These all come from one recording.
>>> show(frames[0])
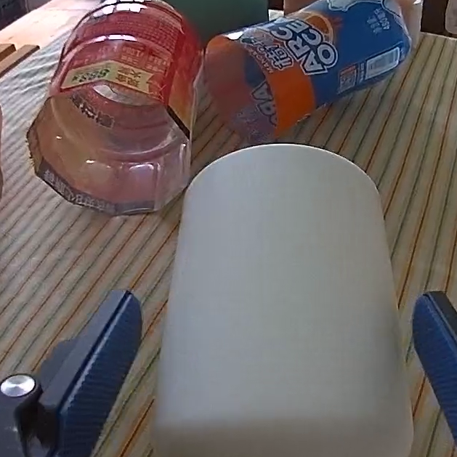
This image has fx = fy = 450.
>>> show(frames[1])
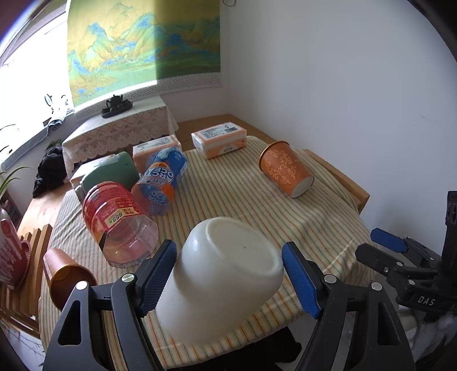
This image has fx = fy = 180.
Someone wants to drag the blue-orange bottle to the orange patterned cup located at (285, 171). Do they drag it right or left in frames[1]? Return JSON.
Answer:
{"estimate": "right"}
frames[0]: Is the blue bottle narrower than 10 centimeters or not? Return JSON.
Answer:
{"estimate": true}
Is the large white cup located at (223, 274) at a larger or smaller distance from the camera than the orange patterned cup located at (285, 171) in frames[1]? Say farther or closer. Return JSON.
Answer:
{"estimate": "closer"}
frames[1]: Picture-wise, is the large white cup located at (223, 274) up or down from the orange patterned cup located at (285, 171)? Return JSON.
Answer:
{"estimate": "down"}
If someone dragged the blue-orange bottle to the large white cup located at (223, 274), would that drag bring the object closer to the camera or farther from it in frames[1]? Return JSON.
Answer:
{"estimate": "closer"}
